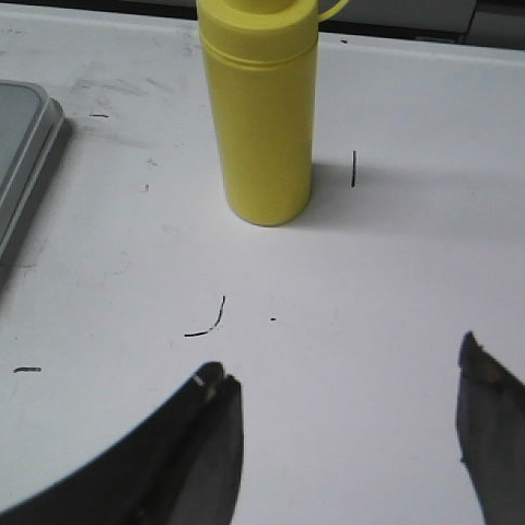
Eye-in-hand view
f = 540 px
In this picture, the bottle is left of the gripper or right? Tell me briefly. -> The side of the gripper that the bottle is on is the left.
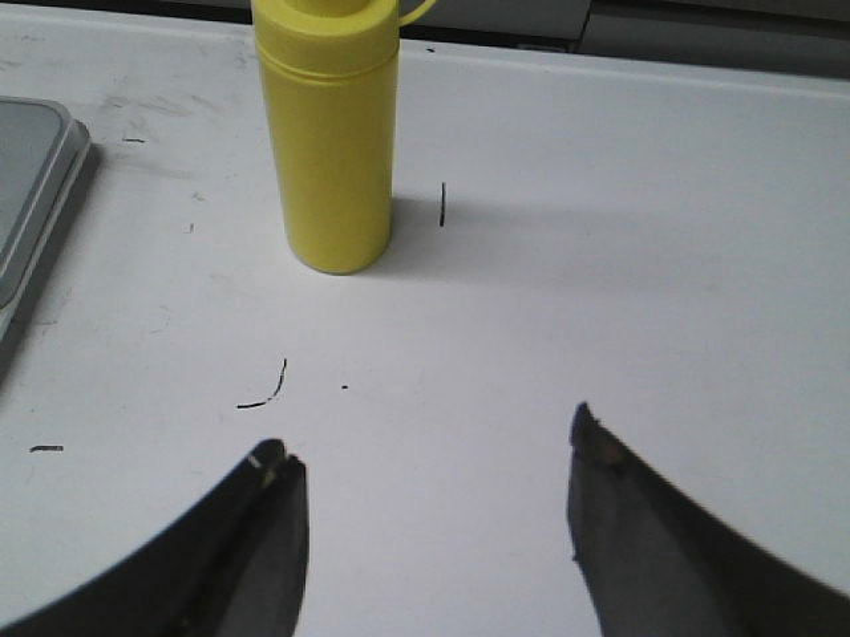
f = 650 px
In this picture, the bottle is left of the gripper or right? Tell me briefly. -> The side of the gripper that the bottle is on is the left.
